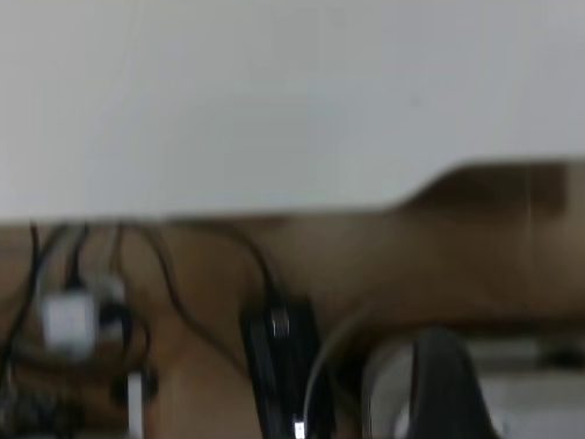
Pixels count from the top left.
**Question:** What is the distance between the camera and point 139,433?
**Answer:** 37 inches.

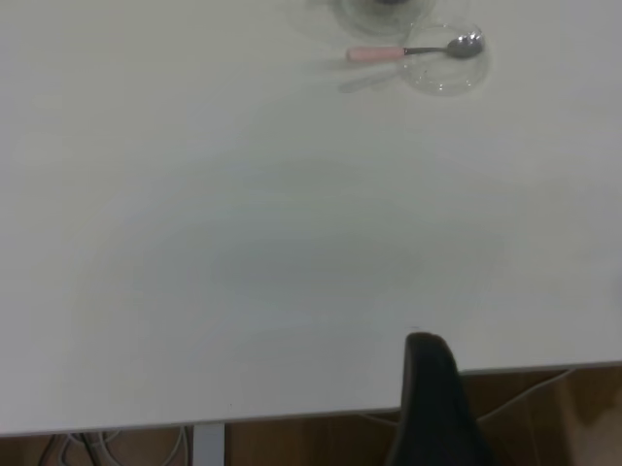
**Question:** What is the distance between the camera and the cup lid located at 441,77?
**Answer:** 23 inches.

